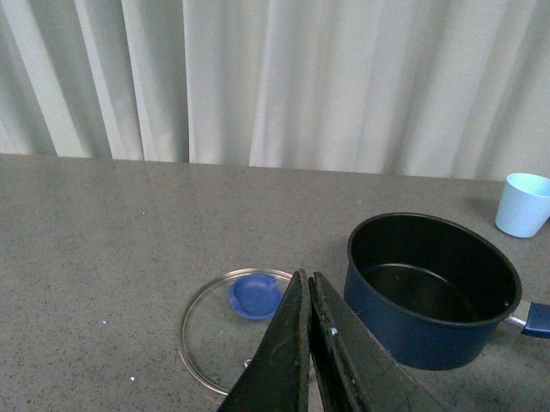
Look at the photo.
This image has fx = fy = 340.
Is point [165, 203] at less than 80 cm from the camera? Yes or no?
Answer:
Yes.
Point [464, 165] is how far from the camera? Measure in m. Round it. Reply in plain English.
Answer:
From the viewpoint of this photo, point [464, 165] is 0.71 m away.
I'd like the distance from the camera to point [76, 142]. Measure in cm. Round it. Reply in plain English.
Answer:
Point [76, 142] is at a depth of 73 cm.
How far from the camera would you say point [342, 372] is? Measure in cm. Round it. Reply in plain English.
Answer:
Measured from the camera, point [342, 372] is 7 cm away.
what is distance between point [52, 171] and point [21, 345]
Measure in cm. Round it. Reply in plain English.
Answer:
Measured in 3D, the distance from point [52, 171] to point [21, 345] is 46 cm.
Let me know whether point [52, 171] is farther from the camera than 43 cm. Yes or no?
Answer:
Yes.
